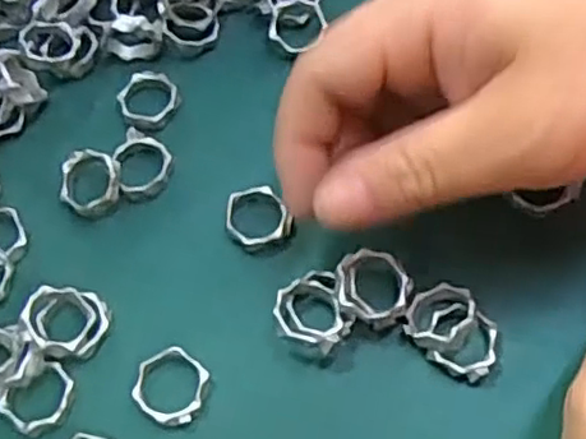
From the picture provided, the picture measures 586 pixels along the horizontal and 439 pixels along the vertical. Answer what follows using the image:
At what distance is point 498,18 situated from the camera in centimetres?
19.4

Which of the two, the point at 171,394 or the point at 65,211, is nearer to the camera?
the point at 171,394

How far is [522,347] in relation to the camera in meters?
0.238

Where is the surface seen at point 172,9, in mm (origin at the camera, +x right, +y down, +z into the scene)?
(-44, -78, 291)

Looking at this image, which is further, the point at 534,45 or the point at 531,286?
the point at 531,286

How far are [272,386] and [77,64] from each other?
136mm

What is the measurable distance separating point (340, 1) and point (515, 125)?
0.434 feet

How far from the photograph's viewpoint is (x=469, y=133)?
7.80 inches

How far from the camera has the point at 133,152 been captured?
10.60 inches

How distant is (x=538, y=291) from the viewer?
24.8 cm

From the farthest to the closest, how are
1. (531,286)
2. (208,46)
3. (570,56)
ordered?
(208,46) > (531,286) > (570,56)

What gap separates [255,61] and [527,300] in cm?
12.7

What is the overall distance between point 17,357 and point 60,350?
12 millimetres

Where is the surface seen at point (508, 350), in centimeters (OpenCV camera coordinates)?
(6.5, 3.9, 23.8)

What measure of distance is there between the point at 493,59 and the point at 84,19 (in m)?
0.162

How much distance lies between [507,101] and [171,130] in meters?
0.125

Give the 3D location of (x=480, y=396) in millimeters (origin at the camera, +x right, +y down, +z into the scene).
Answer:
(55, 52, 232)

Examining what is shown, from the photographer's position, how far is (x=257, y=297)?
0.248 meters

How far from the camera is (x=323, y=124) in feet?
0.713

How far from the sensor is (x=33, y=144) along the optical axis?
0.274 meters

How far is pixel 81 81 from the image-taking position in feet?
0.945

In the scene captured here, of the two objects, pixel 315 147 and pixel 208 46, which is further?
pixel 208 46

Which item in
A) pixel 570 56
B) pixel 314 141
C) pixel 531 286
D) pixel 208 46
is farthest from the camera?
pixel 208 46
